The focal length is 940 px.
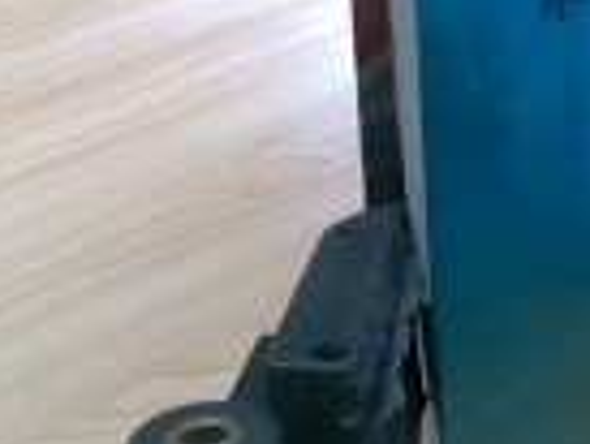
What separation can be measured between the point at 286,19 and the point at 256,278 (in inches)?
5.46

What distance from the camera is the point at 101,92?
37.5 centimetres

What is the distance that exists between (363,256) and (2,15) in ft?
1.167

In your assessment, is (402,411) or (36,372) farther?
(36,372)

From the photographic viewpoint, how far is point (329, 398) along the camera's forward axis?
0.235 feet

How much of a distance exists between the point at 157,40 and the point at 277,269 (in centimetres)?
13.1

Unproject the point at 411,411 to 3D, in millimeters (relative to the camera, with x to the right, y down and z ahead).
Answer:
(11, 18, 88)

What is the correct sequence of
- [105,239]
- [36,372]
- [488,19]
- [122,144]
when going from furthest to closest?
[122,144]
[105,239]
[36,372]
[488,19]

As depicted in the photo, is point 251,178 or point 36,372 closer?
point 36,372

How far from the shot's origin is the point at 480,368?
9.3 cm

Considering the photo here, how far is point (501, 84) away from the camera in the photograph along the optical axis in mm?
80

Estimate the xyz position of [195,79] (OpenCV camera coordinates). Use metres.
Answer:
(-0.036, -0.055, 0.378)

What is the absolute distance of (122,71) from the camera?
38.4 centimetres

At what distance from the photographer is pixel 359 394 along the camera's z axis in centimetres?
7.2

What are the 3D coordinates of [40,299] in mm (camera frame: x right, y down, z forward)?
(-76, 24, 311)

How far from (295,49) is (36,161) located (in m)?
0.108

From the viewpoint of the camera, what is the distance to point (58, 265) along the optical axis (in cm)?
32.0

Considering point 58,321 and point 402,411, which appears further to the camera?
point 58,321

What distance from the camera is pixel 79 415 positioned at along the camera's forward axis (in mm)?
281

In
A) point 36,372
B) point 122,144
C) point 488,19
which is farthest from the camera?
point 122,144

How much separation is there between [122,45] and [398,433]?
33.2cm

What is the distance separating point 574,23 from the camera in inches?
3.73
